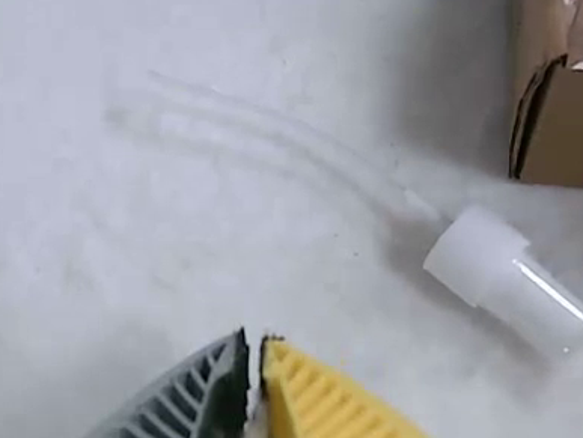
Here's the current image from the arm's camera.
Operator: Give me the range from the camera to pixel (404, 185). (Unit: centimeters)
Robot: Approximately 19.7 centimeters.
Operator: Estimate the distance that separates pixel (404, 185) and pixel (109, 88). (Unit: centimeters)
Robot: I'd say 10.3 centimeters.
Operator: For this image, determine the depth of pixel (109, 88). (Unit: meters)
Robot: 0.226 meters from the camera.
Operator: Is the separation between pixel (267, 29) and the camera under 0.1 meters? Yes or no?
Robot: no
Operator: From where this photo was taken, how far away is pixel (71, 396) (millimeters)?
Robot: Roughly 179 millimeters.
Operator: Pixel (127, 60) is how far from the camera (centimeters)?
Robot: Estimated at 23.1 centimeters.
